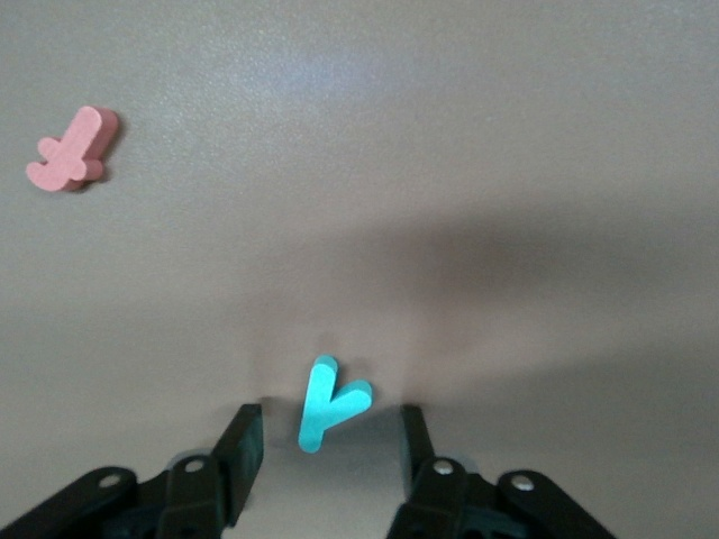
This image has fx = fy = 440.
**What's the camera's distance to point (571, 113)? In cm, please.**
The estimated depth of point (571, 113) from the camera is 12.9 centimetres.

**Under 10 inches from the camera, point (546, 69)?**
Yep

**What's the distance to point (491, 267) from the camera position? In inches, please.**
From the viewpoint of this photo, point (491, 267) is 5.6 inches away.

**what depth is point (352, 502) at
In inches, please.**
From the viewpoint of this photo, point (352, 502) is 6.5 inches away.

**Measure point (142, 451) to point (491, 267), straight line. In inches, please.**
Straight-line distance, point (142, 451) to point (491, 267): 5.9 inches.

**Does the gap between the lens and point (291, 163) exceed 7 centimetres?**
Yep

